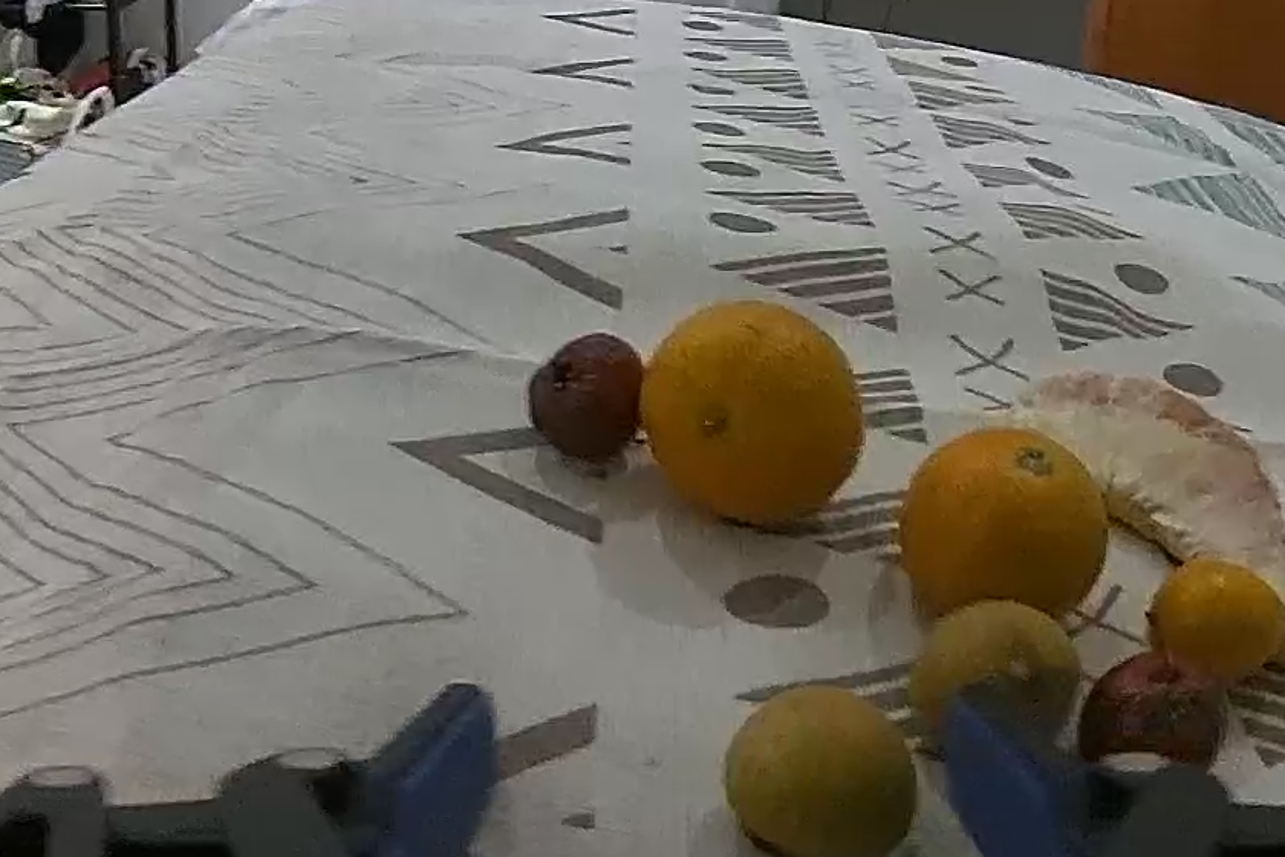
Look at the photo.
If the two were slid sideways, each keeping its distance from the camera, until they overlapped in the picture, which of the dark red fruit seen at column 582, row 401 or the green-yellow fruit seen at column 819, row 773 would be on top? the green-yellow fruit
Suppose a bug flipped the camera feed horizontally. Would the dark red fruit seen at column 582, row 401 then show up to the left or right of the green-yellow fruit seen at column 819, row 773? right
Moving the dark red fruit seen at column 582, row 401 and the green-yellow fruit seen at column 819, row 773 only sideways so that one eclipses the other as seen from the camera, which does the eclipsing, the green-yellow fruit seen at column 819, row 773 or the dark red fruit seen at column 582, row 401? the green-yellow fruit
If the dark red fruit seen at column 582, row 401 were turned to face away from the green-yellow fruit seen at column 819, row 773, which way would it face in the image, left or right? left
